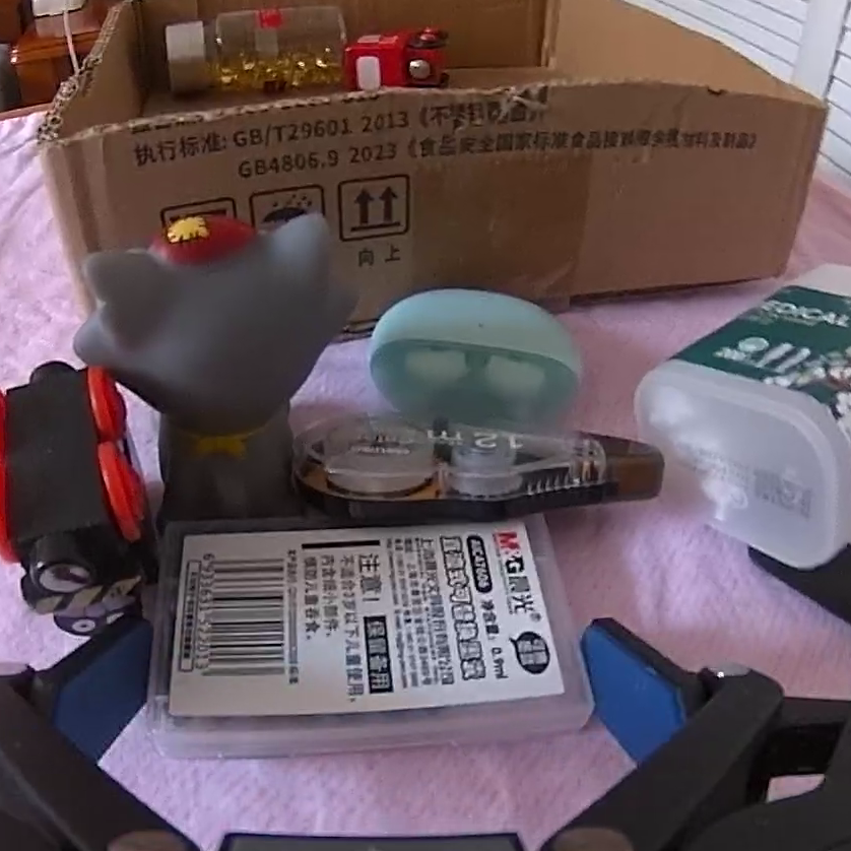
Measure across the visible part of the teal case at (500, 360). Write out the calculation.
Physical size: about 5.6 cm
Opposite edges: (371, 347), (580, 369)
Apparent size = sqrt((580 - 371)^2 + (369 - 347)^2) = 210 px
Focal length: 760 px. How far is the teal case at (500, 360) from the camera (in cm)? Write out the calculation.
Depth = focal length * physical size / apparent size = 760 * 5.6 / 210 = 20.3 cm
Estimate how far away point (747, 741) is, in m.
0.074
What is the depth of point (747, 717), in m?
0.079
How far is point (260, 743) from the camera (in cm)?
13.4
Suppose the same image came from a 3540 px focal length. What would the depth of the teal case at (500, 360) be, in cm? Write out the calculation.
Depth = focal length * physical size / apparent size = 3540 * 5.6 / 210 = 94.4 cm
